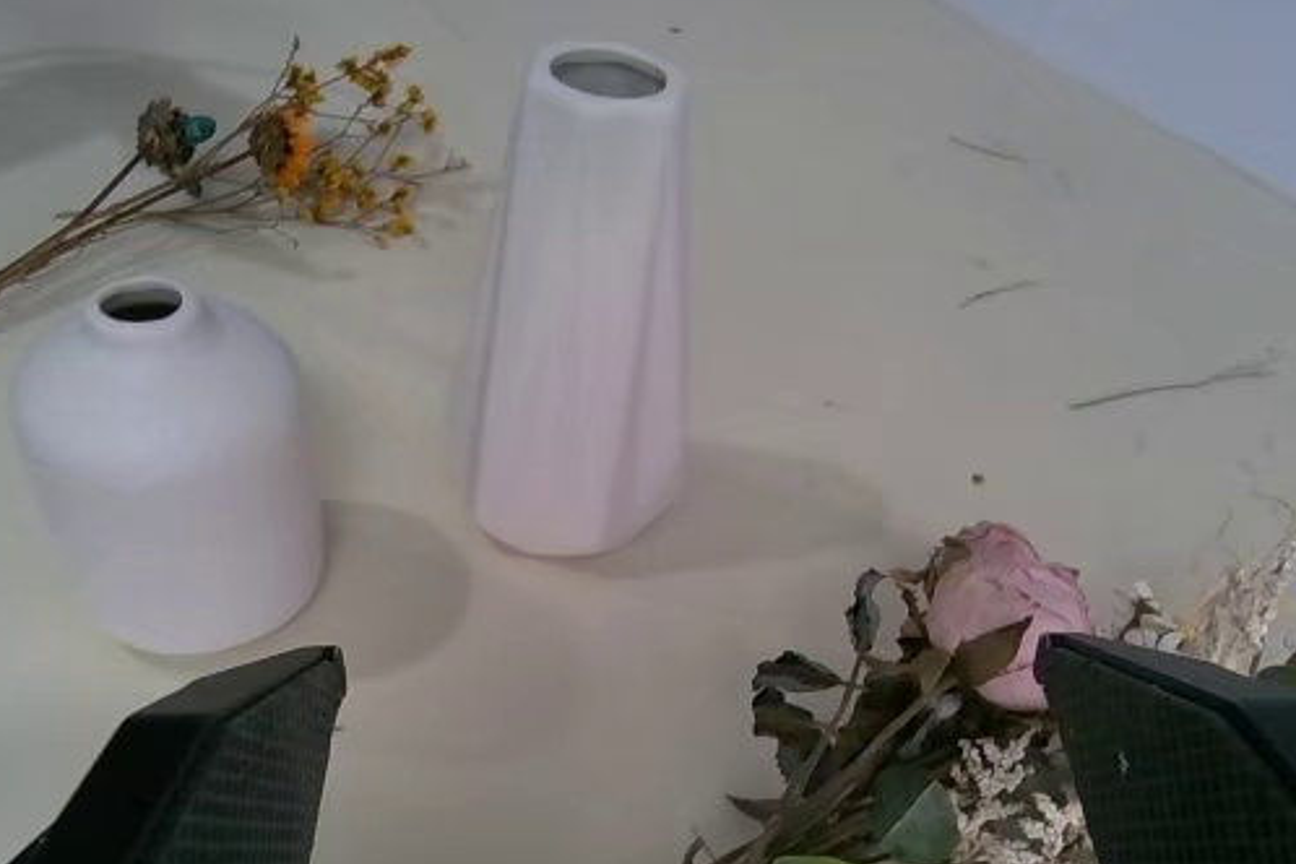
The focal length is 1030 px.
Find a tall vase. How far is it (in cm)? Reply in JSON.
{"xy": [576, 415], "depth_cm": 30.5}
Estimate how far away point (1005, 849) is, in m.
0.25
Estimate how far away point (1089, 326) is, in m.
0.49
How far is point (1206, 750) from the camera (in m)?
0.08
